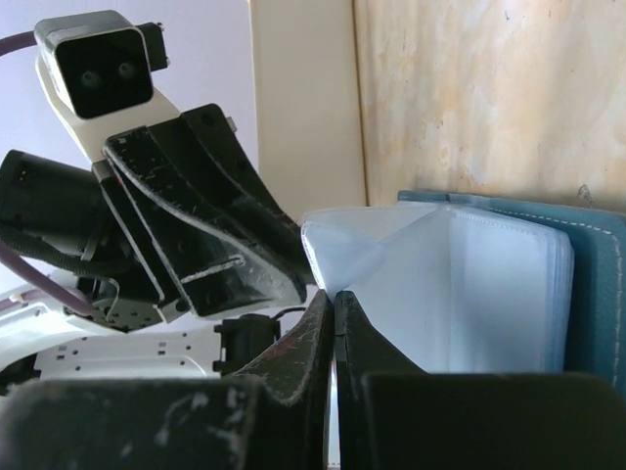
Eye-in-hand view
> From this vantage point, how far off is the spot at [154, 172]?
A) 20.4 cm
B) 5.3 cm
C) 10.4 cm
A)
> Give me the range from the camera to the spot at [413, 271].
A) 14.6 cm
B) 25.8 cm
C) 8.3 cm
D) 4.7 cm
A)
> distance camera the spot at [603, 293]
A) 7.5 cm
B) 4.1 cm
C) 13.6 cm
A)
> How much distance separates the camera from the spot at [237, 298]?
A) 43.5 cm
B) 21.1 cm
B)
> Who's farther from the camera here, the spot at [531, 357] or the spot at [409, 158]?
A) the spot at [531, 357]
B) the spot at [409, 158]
B)
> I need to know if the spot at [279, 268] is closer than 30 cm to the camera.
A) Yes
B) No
A)
